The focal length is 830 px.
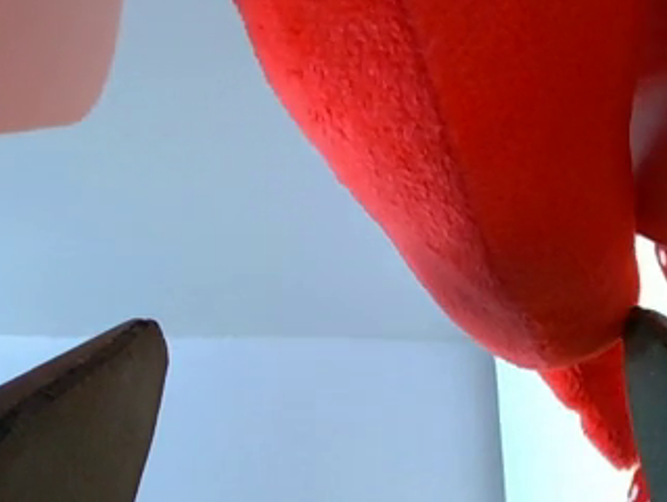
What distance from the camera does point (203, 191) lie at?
2.666 feet

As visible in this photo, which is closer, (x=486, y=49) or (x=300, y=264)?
(x=486, y=49)

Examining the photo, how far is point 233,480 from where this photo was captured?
100.7 centimetres

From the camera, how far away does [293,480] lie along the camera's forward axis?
1.010 meters

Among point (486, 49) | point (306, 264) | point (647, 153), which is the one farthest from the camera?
point (306, 264)

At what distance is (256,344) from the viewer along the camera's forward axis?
1.087 meters

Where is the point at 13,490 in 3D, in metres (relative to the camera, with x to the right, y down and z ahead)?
(-0.037, 0.028, 0.100)

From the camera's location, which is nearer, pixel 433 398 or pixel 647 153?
pixel 647 153

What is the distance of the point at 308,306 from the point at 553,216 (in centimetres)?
94.4

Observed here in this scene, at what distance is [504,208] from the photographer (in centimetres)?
10.6

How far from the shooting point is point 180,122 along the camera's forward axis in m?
0.709

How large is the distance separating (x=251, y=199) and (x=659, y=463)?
71.3cm

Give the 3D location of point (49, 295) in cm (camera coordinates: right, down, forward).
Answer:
(-34.8, 5.5, 106.0)

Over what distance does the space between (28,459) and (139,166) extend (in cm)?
69.4

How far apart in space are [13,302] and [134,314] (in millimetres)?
146

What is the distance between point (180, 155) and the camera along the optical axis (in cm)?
75.7

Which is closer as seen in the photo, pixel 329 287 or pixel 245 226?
pixel 245 226

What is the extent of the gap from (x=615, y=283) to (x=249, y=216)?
739mm

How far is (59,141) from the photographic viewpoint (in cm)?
74.7

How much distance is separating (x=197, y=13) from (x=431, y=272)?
50.9cm

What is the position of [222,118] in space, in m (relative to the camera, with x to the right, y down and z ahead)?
(-0.091, -0.111, 0.698)

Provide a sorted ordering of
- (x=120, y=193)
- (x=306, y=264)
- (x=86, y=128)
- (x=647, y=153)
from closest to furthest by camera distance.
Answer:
1. (x=647, y=153)
2. (x=86, y=128)
3. (x=120, y=193)
4. (x=306, y=264)

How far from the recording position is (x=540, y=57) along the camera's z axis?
9.7 cm
